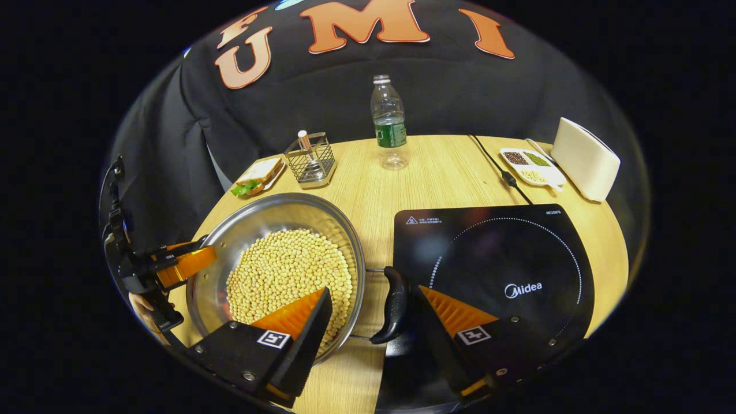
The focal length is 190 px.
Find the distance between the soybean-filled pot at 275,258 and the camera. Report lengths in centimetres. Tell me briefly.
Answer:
Estimated at 22.8 centimetres.
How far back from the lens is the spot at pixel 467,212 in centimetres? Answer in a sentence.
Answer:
The camera is 20.0 centimetres from the spot at pixel 467,212.
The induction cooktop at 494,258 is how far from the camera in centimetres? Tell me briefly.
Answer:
Close to 14.8 centimetres.
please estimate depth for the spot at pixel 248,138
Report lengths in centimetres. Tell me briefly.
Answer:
About 55.7 centimetres.
